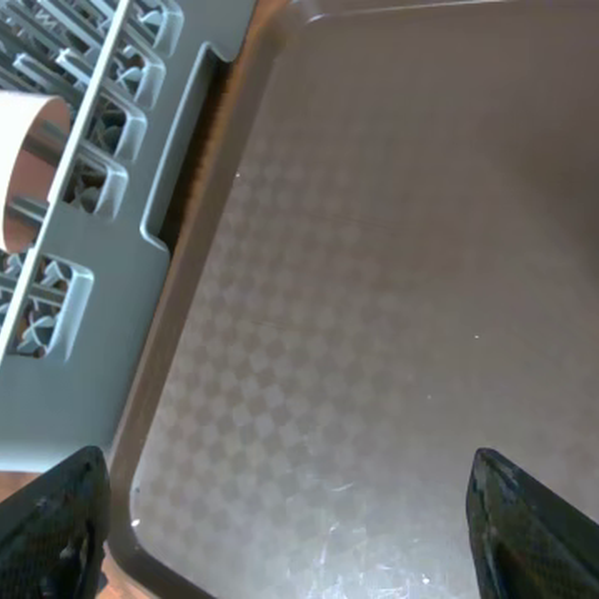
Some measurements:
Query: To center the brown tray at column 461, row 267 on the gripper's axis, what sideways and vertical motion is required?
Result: 9.5 cm right / 3.4 cm down.
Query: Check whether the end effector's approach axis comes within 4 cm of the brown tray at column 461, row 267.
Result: No.
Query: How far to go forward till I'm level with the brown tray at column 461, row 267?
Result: 19.7 cm.
